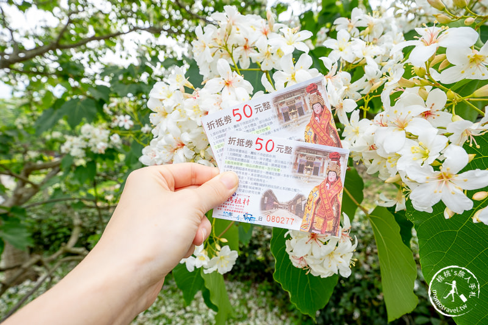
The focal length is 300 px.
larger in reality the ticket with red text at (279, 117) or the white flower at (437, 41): The ticket with red text
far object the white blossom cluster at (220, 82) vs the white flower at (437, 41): The white blossom cluster
